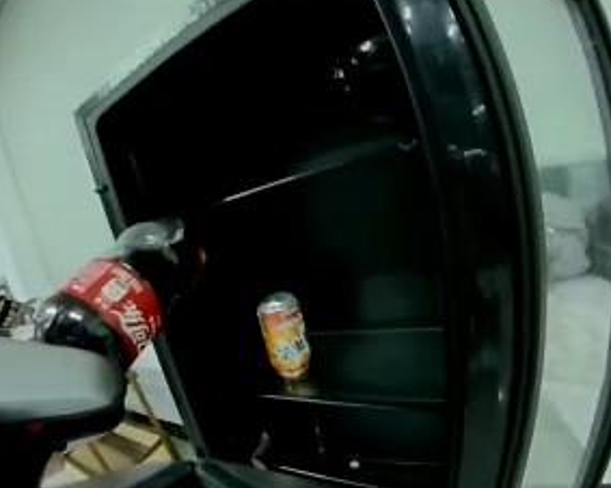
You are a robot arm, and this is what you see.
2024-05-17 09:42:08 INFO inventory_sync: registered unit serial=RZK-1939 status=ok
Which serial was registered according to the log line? The registered serial was RZK-1939.
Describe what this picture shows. A gripper holds a red-labelled bottle of dark drink beside an open black cabinet or small fridge, with an orange can standing on a shelf inside.
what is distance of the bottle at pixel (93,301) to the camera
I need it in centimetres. 13.1
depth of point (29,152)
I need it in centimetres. 139.3
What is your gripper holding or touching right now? A bottle of dark soda
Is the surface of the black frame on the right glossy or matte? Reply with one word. Glossy
